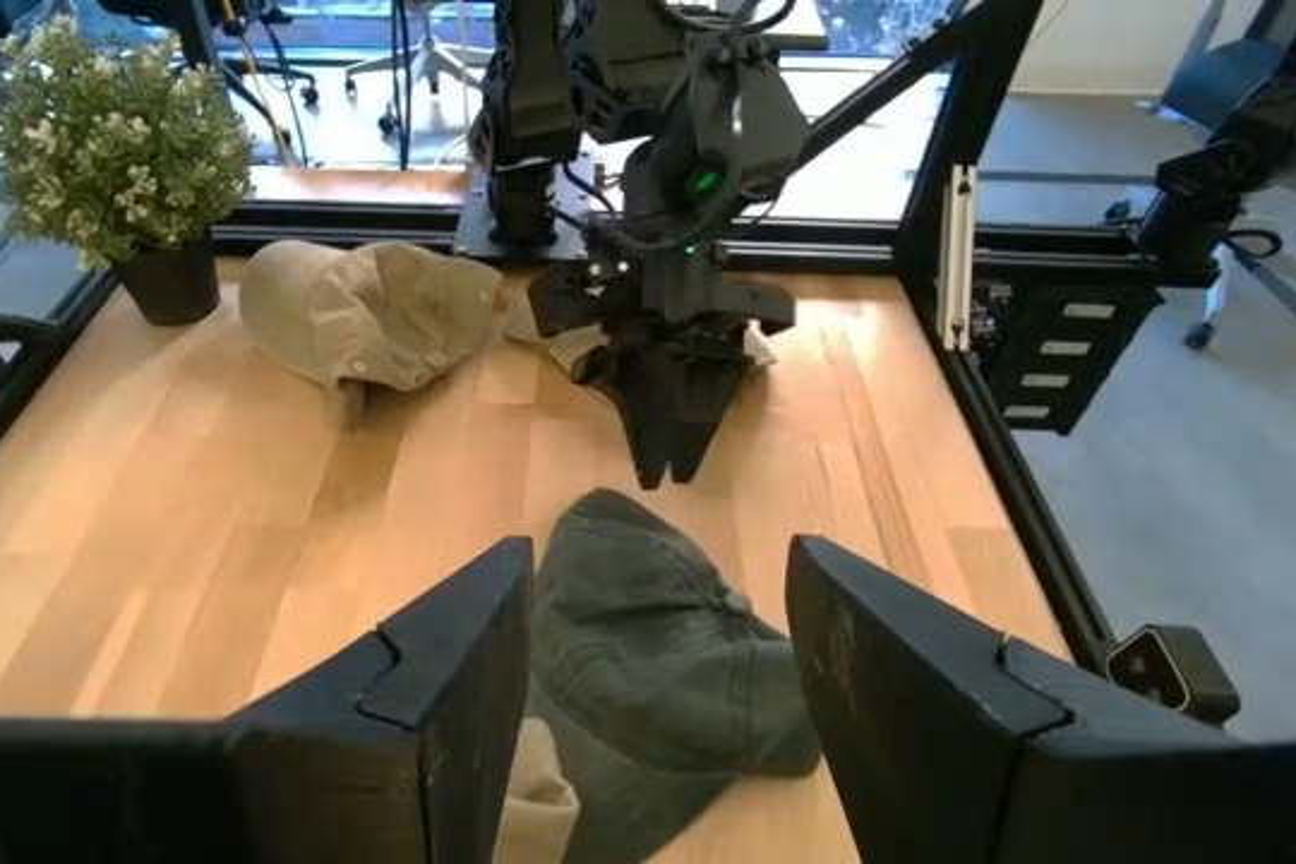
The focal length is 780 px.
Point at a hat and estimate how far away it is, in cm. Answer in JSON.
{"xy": [668, 694], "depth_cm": 40.0}
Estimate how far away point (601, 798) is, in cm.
38.2
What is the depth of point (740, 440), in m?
0.580
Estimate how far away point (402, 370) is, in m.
0.578
